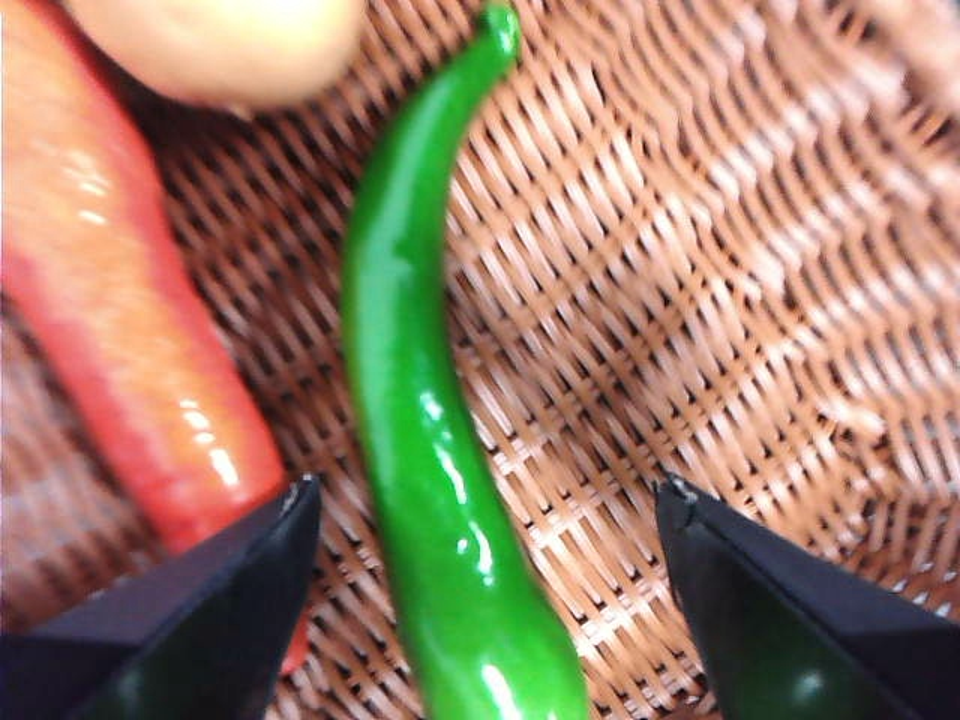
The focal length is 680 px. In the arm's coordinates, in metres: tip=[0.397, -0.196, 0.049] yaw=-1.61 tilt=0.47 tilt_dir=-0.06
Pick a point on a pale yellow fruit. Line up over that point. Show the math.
Pale yellow fruit: at (227, 36)
Spot straight below the gripper: (490, 495)
Offset right in the picture ≈ -0.048 m
Offset up in the picture ≈ 0.085 m
Picture right, in the arm's axes = (cos(yaw), sin(yaw)) = (cos(-1.61), sin(-1.61)) = (-0.039, -0.999)
Picture up, in the arm's axes = (-sin(yaw), cos(yaw)) = (0.999, -0.039)
Move = offset right * picture right + offset up * picture up = -0.048 * (-0.039, -0.999) + 0.085 * (0.999, -0.039) = (0.087, 0.045) m
Target = tip + move = (0.397, -0.196) + (0.087, 0.045) = (0.484, -0.151) m
Distance to move = sqrt(0.087^2 + 0.045^2) = 0.098 m
Lined up before the move (within 0.02 m)? 0.098 >= 0.02, so no
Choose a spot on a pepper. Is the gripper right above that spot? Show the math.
Pepper: at (413, 407)
Spot straight below the gripper: (490, 495)
Offset right in the picture ≈ -0.016 m
Offset up in the picture ≈ 0.017 m
Picture right, in the arm's axes = (cos(yaw), sin(yaw)) = (cos(-1.61), sin(-1.61)) = (-0.039, -0.999)
Picture up, in the arm's axes = (-sin(yaw), cos(yaw)) = (0.999, -0.039)
Move = offset right * picture right + offset up * picture up = -0.016 * (-0.039, -0.999) + 0.017 * (0.999, -0.039) = (0.018, 0.015) m
Target = tip + move = (0.397, -0.196) + (0.018, 0.015) = (0.415, -0.181) m
Distance to move = sqrt(0.018^2 + 0.015^2) = 0.023 m
Lined up (within 0.02 m)? 0.023 >= 0.02, so no
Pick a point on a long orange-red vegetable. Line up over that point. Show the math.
Long orange-red vegetable: at (122, 300)
Spot straight below the gripper: (490, 495)
Offset right in the picture ≈ -0.071 m
Offset up in the picture ≈ 0.038 m
Picture right, in the arm's axes = (cos(yaw), sin(yaw)) = (cos(-1.61), sin(-1.61)) = (-0.039, -0.999)
Picture up, in the arm's axes = (-sin(yaw), cos(yaw)) = (0.999, -0.039)
Move = offset right * picture right + offset up * picture up = -0.071 * (-0.039, -0.999) + 0.038 * (0.999, -0.039) = (0.041, 0.069) m
Target = tip + move = (0.397, -0.196) + (0.041, 0.069) = (0.438, -0.127) m
Distance to move = sqrt(0.041^2 + 0.069^2) = 0.080 m
Lined up before the move (within 0.02 m)? 0.080 >= 0.02, so no
